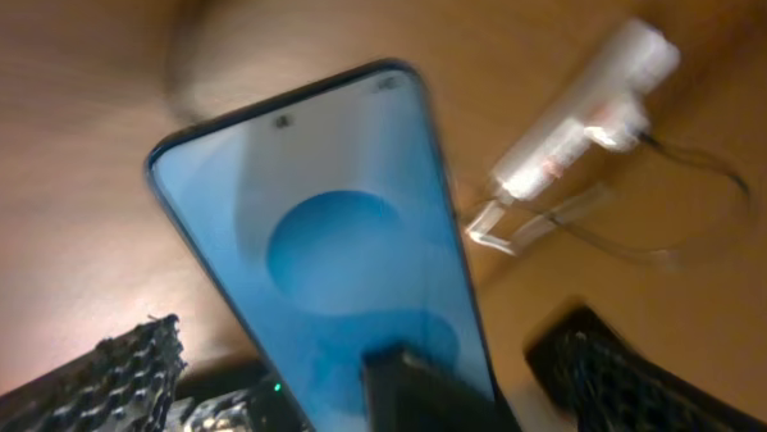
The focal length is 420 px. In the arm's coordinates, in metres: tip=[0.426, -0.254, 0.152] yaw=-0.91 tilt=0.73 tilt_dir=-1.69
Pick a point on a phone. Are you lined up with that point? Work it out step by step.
Phone: at (300, 183)
Spot straight below the gripper: (294, 215)
Offset right in the image ≈ 0.005 m
Offset up in the image ≈ 0.008 m
Image right, in the arm's axes = (cos(yaw), sin(yaw)) = (cos(-0.91), sin(-0.91)) = (0.614, -0.790)
Image up, in the arm's axes = (-sin(yaw), cos(yaw)) = (0.790, 0.614)
Move = offset right × image right + offset up × image up = 0.005 × (0.614, -0.790) + 0.008 × (0.790, 0.614) = (0.009, 0.001) m
Target = tip + move = (0.426, -0.254) + (0.009, 0.001) = (0.435, -0.253) m
Distance to move = √(0.009² + 0.001²) = 0.009 m
Lined up (within 0.02 m)? 0.009 < 0.02, so yes
